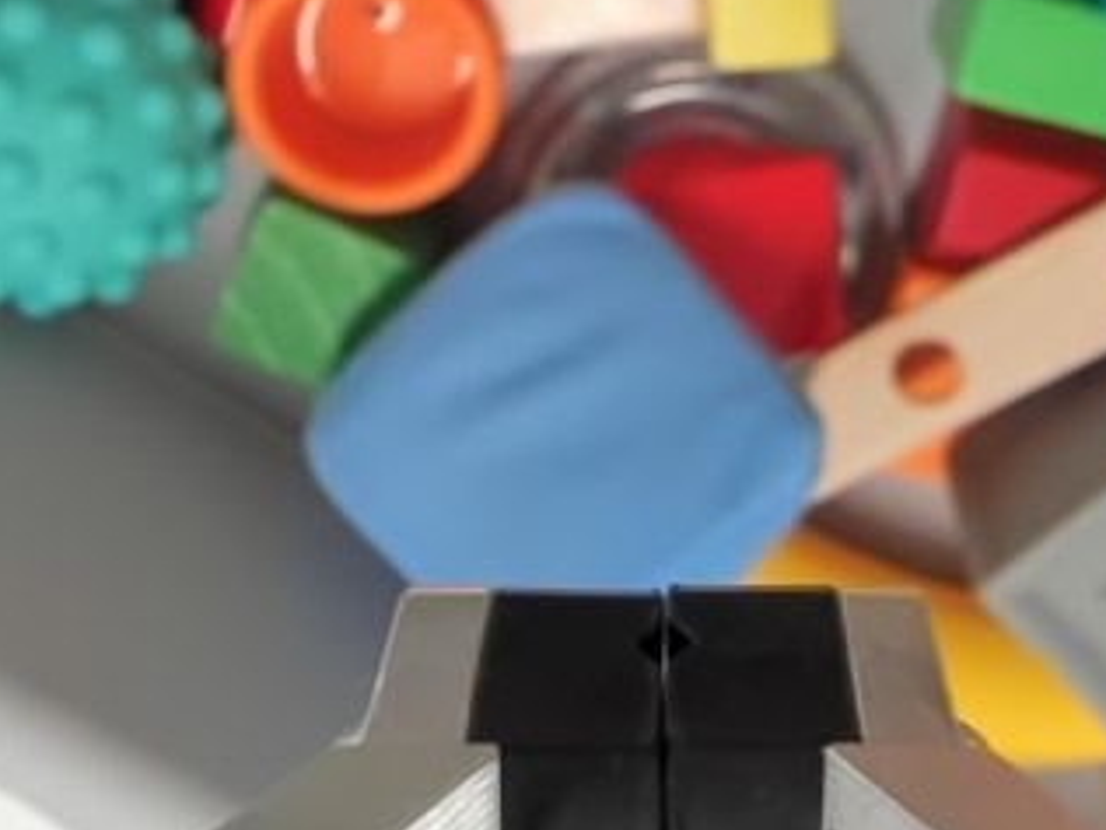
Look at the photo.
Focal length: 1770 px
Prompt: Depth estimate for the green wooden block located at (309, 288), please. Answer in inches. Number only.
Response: 13.4

